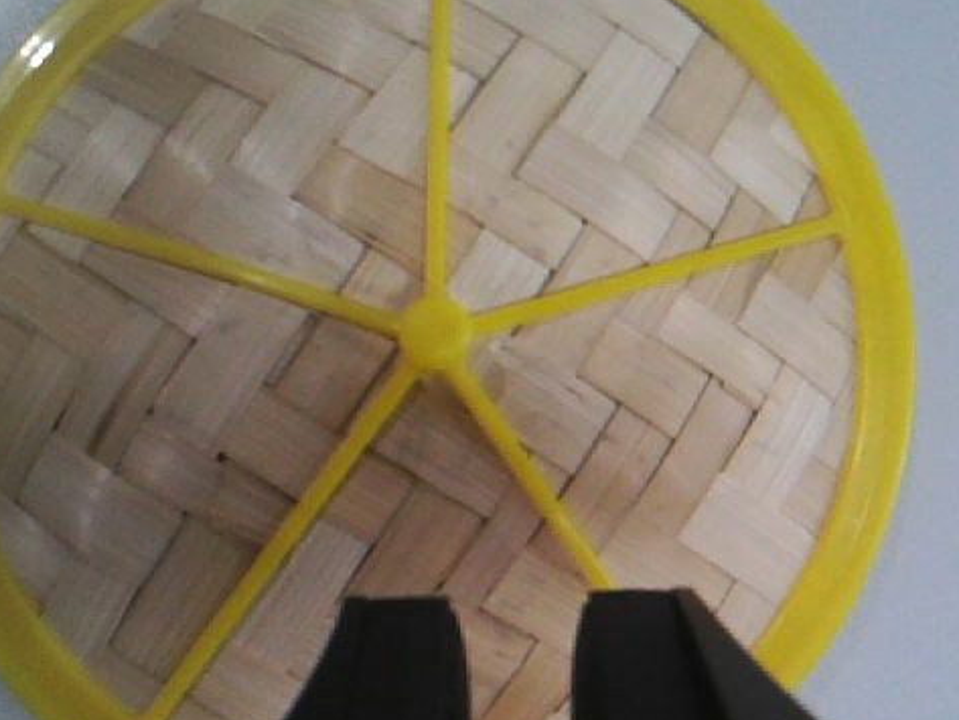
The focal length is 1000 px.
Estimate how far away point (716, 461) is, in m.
0.213
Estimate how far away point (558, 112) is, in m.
0.213
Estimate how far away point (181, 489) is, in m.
0.199
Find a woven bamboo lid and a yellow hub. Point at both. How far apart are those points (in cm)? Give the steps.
Woven bamboo lid: at (224, 441), depth: about 19.8 cm
Yellow hub: at (436, 321), depth: about 19.7 cm
Offset across the image: about 4.8 cm
Depth offset = 19.8 - 19.7 = 0.1 cm
Straight-line distance = sqrt(offset across the image^2 + depth offset^2) = sqrt(4.8^2 + 0.1^2) = 4.8 cm
